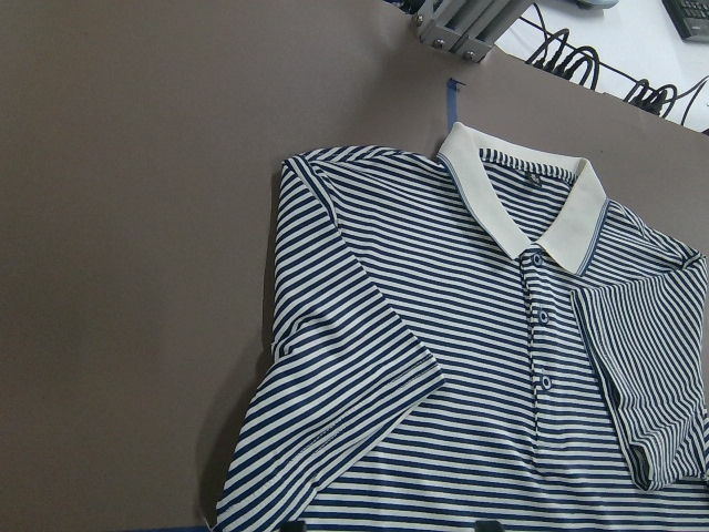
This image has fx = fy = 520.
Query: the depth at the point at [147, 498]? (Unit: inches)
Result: 10 inches, roughly.
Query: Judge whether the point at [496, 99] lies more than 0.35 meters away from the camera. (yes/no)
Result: Yes
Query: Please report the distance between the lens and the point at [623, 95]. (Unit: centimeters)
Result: 74 centimeters or so.
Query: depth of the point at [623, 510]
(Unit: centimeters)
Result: I'd say 38 centimeters.
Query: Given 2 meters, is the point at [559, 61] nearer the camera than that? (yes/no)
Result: Yes
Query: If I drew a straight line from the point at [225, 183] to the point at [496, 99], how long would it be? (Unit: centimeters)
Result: Estimated: 28 centimeters.
